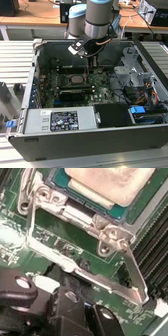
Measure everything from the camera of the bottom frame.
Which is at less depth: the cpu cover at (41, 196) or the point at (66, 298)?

the point at (66, 298)

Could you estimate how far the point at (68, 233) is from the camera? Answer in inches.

7.8 inches

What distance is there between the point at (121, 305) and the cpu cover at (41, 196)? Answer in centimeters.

9.5 centimeters

